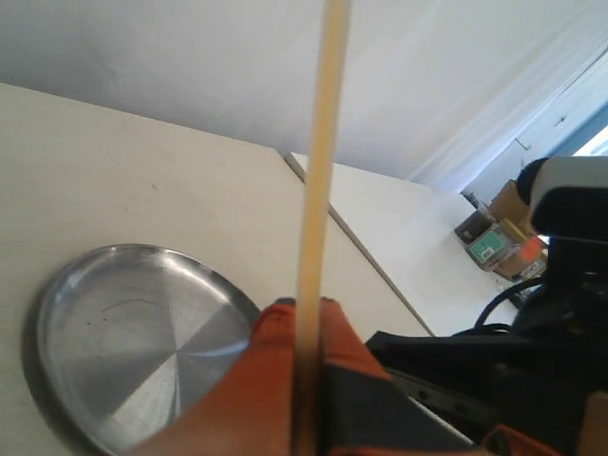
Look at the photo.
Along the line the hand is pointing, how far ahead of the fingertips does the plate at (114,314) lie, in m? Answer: 0.275 m.
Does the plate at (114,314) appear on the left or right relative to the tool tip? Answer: Left.
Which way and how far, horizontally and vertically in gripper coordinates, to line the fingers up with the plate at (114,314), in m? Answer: 0.177 m to the left and 0.176 m down.
